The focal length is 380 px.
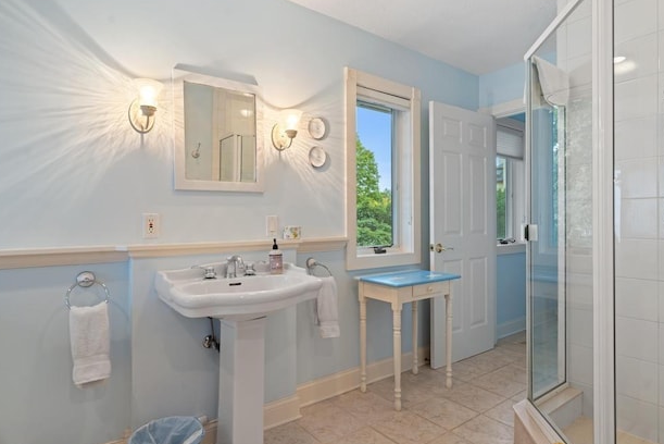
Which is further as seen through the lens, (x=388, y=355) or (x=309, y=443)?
(x=388, y=355)

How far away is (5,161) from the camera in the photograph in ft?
5.06

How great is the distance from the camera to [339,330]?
252 centimetres

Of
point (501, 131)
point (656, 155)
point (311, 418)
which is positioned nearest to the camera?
point (656, 155)

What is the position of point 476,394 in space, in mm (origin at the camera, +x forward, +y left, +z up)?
(2550, -980, -1168)

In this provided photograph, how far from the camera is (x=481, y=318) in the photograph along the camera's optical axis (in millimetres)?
3340

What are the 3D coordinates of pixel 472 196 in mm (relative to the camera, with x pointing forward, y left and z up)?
(3307, -1231, 224)

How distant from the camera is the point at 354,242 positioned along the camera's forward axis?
2.67 meters

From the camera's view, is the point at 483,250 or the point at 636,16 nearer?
the point at 636,16

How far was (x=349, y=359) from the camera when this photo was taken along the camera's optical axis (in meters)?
2.66

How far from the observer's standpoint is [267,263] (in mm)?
2089

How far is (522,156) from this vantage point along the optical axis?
172 inches

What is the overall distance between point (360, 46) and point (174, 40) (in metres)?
1.33

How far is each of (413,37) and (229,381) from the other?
8.69 feet

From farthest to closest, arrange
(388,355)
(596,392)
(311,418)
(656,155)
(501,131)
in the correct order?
(501,131)
(388,355)
(311,418)
(656,155)
(596,392)

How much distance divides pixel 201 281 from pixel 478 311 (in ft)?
8.12

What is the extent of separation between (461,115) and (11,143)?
9.82 feet

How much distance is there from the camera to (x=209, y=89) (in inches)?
80.2

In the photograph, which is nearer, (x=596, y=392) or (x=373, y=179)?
(x=596, y=392)

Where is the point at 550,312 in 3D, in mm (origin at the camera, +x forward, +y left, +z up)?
(2208, -1281, -533)

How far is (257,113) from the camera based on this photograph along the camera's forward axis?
7.19 ft

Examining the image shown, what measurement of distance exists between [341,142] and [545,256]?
146cm

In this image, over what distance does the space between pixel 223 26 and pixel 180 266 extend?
133cm
